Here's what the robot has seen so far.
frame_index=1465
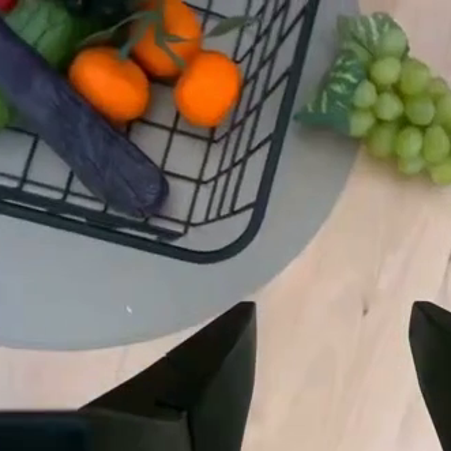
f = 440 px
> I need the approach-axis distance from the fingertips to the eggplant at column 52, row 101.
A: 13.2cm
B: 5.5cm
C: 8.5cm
A
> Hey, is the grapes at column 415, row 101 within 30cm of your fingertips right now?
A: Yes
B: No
A
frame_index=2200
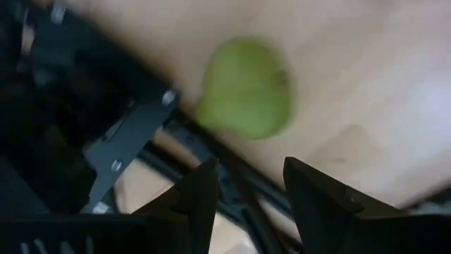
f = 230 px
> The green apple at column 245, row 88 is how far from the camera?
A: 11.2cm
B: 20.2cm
B
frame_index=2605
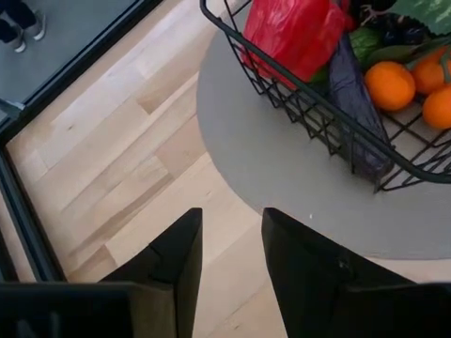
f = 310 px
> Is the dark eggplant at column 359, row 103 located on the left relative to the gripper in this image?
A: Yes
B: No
B
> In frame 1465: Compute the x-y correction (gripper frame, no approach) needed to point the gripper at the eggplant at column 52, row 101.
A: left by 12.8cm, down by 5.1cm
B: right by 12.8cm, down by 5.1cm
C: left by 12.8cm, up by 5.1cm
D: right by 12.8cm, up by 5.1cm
C
